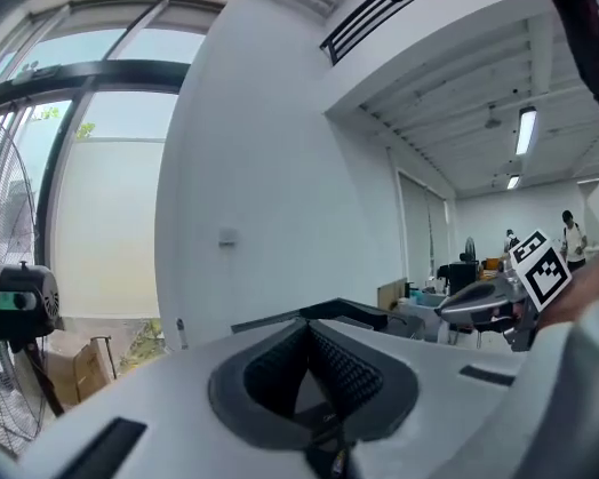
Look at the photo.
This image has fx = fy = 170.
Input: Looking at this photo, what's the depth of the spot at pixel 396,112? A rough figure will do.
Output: I'd say 61 in.
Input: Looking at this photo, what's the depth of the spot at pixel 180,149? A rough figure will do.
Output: I'd say 30 in.
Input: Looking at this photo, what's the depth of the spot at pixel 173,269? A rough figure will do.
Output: I'd say 29 in.
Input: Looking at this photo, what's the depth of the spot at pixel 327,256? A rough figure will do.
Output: I'd say 50 in.
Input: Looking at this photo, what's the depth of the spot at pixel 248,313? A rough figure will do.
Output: I'd say 36 in.
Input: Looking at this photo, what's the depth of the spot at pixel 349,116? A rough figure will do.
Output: I'd say 59 in.
